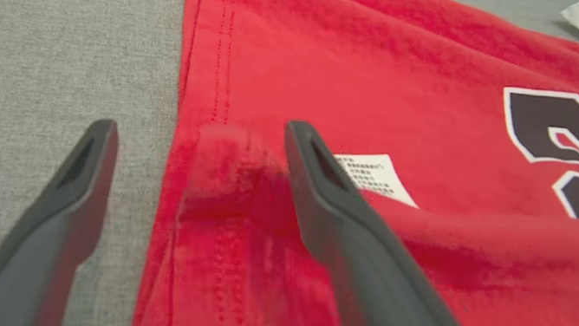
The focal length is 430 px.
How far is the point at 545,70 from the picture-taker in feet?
0.780

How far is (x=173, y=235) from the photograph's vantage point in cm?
11.0

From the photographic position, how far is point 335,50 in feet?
0.657

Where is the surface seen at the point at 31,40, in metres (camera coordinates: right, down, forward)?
(-0.100, -0.048, 0.145)

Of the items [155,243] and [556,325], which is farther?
[556,325]

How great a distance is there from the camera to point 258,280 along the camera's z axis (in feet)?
0.361

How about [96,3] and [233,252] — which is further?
[96,3]

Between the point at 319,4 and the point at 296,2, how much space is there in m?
0.011

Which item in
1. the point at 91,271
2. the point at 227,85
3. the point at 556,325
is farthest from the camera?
the point at 227,85

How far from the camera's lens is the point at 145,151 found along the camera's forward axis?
13.4 cm

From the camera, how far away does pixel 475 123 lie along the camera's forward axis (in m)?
0.195

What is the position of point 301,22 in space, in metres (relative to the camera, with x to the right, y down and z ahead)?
(0.006, -0.067, 0.203)

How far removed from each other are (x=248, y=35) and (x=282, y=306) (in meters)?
0.119

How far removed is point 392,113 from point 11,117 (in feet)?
0.473

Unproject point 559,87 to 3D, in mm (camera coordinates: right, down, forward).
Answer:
(118, -35, 215)

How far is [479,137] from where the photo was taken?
0.190 m

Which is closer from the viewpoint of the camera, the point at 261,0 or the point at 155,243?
the point at 155,243

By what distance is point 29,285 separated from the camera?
0.060 meters

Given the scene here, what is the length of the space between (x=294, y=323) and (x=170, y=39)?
12.1cm

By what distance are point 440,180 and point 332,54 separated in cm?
7.1

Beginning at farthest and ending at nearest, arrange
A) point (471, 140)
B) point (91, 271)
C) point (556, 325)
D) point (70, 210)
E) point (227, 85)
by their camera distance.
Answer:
1. point (471, 140)
2. point (227, 85)
3. point (556, 325)
4. point (91, 271)
5. point (70, 210)

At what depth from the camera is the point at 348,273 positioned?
0.252 feet

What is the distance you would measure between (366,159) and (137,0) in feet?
0.408
